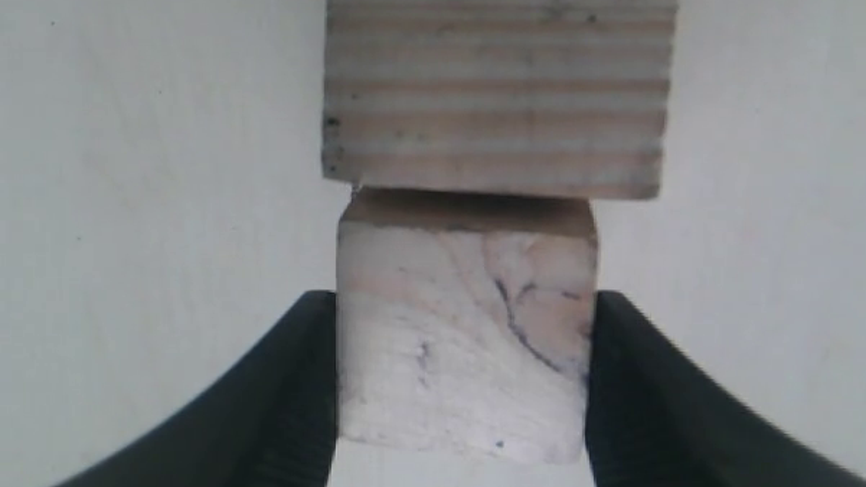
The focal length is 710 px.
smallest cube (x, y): (466, 347)
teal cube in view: N
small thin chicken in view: N
